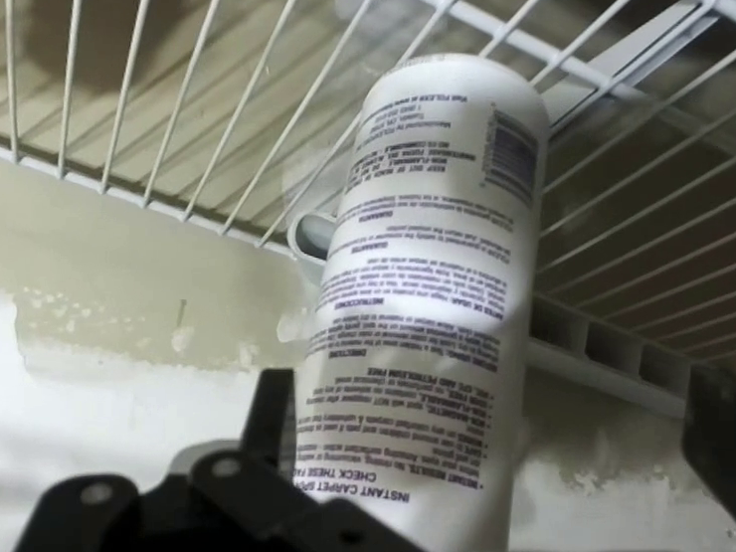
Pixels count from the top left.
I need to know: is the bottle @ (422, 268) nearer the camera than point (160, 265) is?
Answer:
Yes.
